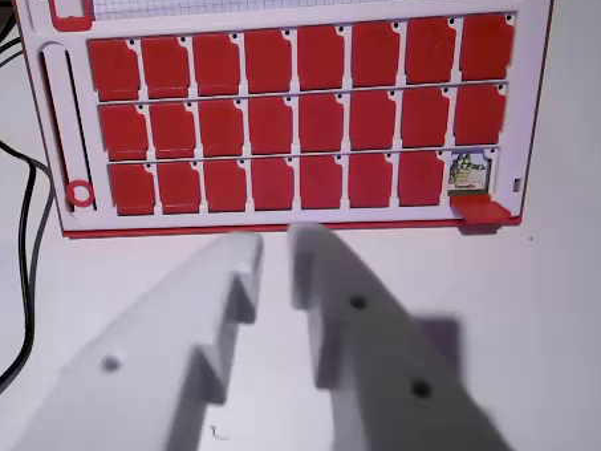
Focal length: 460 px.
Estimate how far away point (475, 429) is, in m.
0.055
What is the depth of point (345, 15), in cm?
26.2
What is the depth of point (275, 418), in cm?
26.6
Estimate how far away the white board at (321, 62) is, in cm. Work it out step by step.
Actual size ≈ 30.3 cm
Edges: (27, 62), (544, 62)
Size in pixels = 544 - 27 = 517 px
Distance = focal length × actual size / size in pixels = 460 × 30.3 / 517 = 27.0 cm
